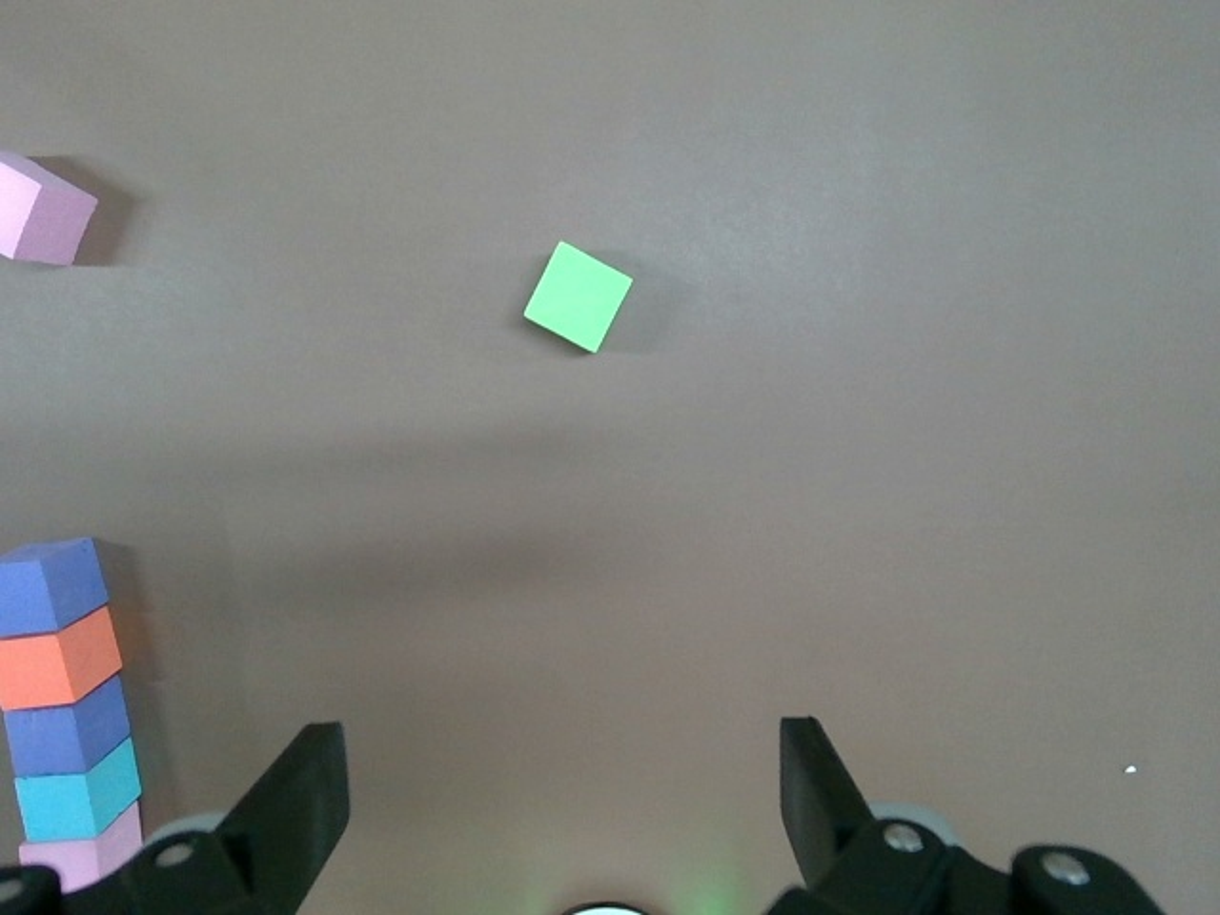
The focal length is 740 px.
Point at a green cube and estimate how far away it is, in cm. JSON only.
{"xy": [578, 298], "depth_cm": 54.0}
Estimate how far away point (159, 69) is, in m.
0.567
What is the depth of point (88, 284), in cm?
59.6
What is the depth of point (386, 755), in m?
0.671
